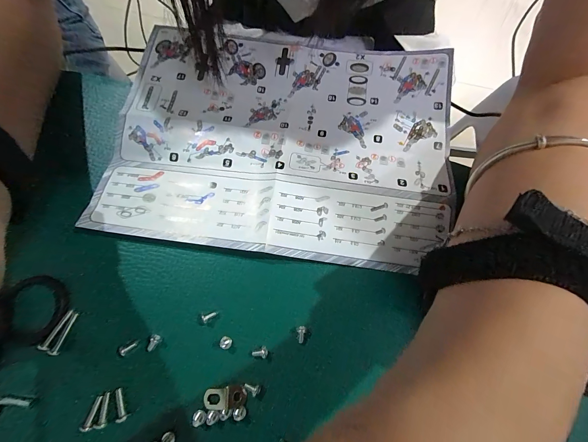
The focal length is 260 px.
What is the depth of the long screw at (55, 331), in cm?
14.4
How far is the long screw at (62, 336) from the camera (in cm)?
14.4
